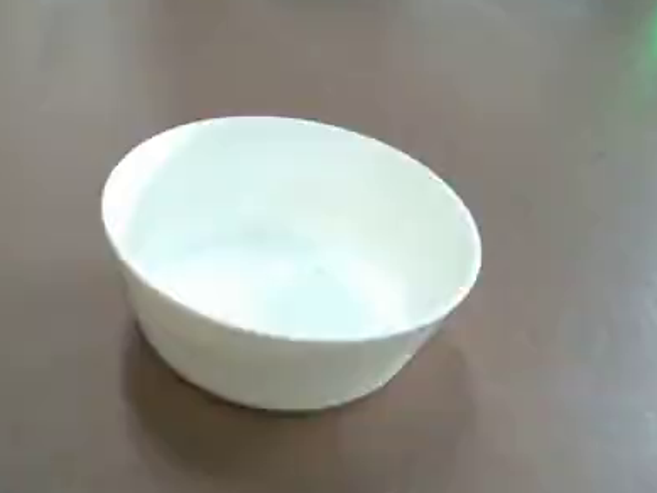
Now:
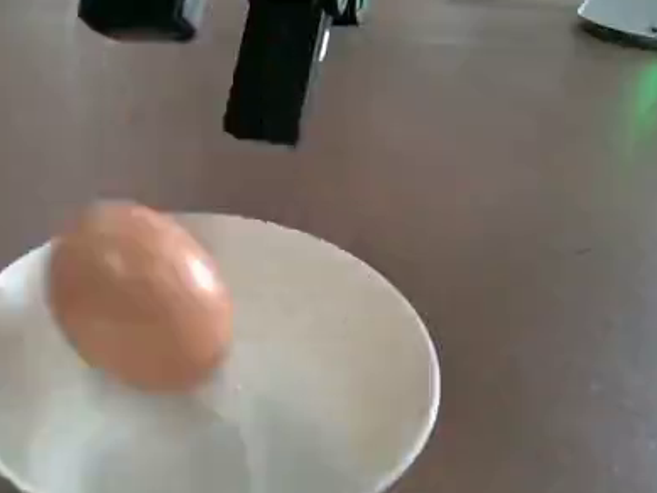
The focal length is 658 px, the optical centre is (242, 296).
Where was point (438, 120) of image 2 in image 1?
[474, 40]
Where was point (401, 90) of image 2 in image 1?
[440, 11]
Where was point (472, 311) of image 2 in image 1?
[507, 198]
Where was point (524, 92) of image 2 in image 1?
[553, 17]
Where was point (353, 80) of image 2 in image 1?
[396, 0]
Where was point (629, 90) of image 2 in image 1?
[651, 19]
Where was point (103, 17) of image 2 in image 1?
moved
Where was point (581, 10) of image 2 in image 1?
out of view
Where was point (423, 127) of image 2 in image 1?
[461, 46]
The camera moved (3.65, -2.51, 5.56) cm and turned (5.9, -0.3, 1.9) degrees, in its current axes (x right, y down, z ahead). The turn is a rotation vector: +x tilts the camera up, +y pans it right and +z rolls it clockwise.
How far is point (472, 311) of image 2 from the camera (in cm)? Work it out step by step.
In image 1: (507, 198)
Lens distortion: small
With the camera's turn undone = (507, 198) rotated by (-5.9, 0.3, -1.9) degrees = (506, 258)
Disparity in y = 258 - 311 = -53 px
Pixels from centre = 258 - 296 = -38 px
Depth = (focal length * move down - pixels from centre * move ahead) / disparity = (658 * (-2.51) - (-38) * 5.56) / (-53) = (-1651.58 - (-211.28)) / (-53) = -1440.3 / (-53) = 27.2 cm
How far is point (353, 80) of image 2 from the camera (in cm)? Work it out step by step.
In image 1: (396, 0)
Lens distortion: small
With the camera's turn undone = (396, 0) rotated by (-5.9, 0.3, -1.9) degrees = (385, 73)
Disparity in x = 385 - 353 = 32 px
Pixels from centre = 385 - 242 = 143 px
Depth = (focal length * move right - pixels from centre * move ahead) / disparity = (658 * 3.65 - 143 * 5.56) / 32 = (2401.7 - 795.08) / 32 = 1606.62 / 32 = 50.2 cm
